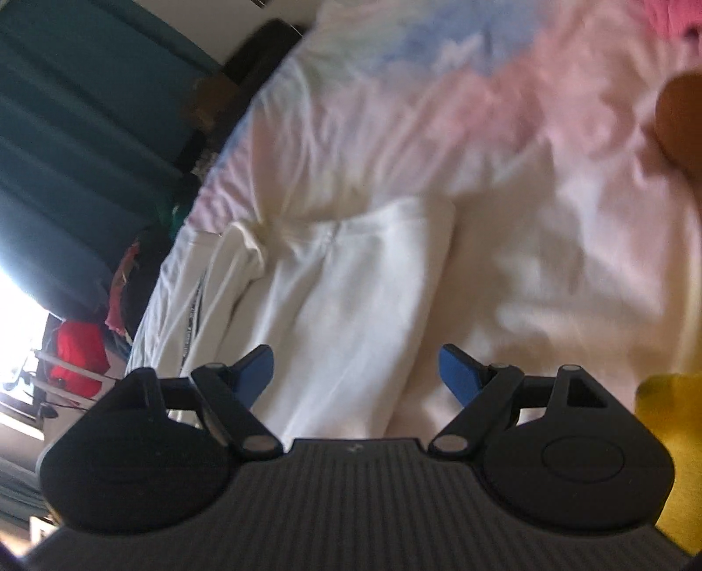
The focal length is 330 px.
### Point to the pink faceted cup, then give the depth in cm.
No pink faceted cup visible

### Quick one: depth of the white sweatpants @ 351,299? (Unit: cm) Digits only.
23.1

